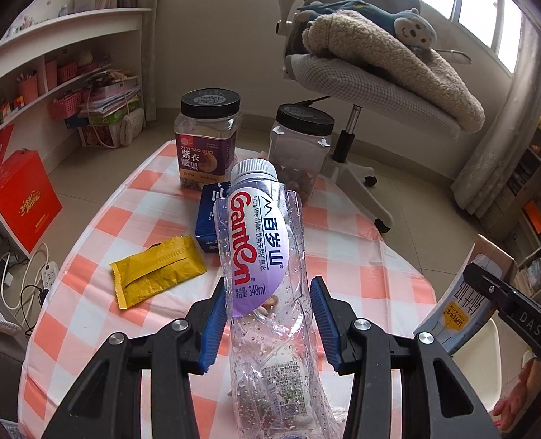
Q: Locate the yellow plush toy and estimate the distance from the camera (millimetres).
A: yellow plush toy not found
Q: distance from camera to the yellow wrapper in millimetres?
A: 255 mm
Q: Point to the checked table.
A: column 347, row 249
